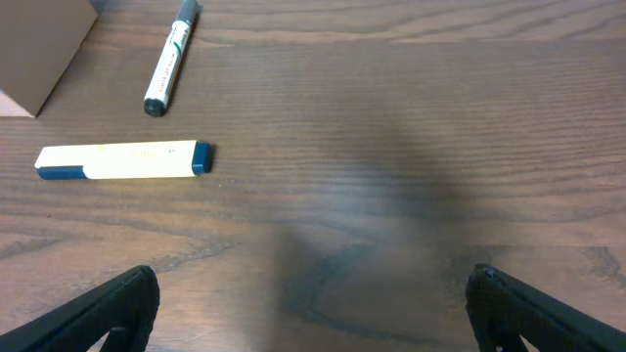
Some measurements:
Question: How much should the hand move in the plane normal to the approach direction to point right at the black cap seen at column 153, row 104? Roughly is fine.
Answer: 0.12 metres left; 0.02 metres up

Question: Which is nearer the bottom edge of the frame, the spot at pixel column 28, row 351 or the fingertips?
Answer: The spot at pixel column 28, row 351

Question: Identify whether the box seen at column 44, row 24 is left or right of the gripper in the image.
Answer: Left

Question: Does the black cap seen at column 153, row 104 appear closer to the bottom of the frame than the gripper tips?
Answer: No

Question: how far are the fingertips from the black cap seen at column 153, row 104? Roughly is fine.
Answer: 0.21 metres

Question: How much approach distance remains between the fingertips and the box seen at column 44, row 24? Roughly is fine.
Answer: 0.22 metres

